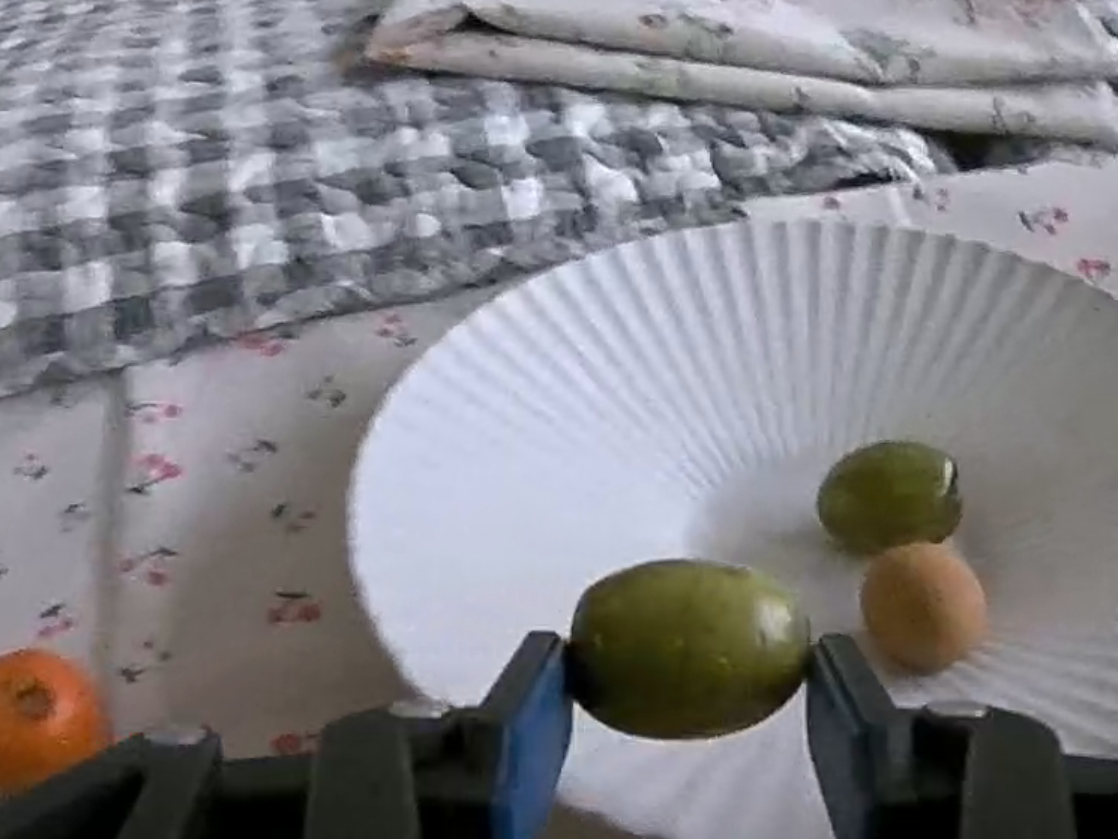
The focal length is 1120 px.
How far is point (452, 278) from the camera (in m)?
0.365
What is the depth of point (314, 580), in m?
0.278
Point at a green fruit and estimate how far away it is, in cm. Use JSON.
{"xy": [887, 494], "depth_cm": 26.4}
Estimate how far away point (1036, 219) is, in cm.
38.9
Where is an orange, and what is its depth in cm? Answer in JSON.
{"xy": [32, 716], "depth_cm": 20.7}
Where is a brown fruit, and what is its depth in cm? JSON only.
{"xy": [925, 604], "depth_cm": 23.7}
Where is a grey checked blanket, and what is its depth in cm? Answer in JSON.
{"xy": [107, 168], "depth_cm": 36.4}
